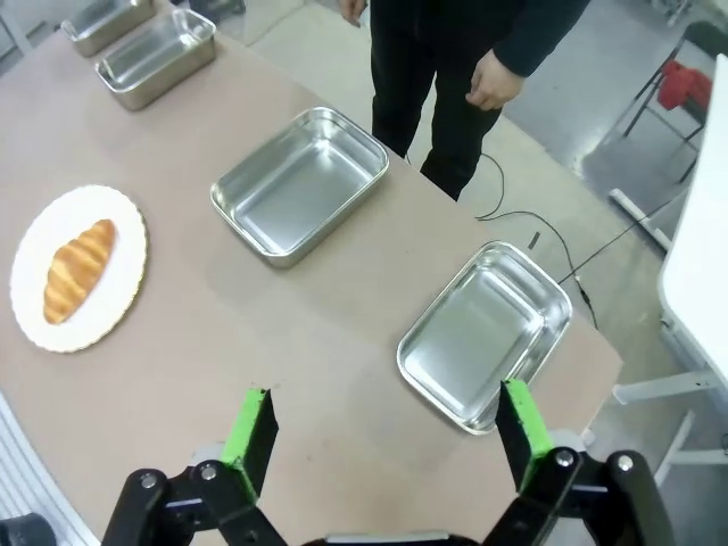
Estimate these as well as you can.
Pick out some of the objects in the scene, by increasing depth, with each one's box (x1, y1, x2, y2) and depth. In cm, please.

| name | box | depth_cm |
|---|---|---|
| croissant | [43, 220, 116, 324] | 39.7 |
| white plate | [10, 185, 147, 353] | 45.3 |
| rectangular metal tray | [397, 241, 572, 435] | 45.5 |
| rectangular metal tray | [210, 107, 389, 267] | 49.3 |
| white table | [613, 55, 728, 482] | 51.0 |
| rectangular metal tray | [96, 9, 216, 110] | 55.2 |
| rectangular metal tray | [60, 0, 156, 57] | 59.4 |
| red cloth | [657, 60, 712, 110] | 134.4 |

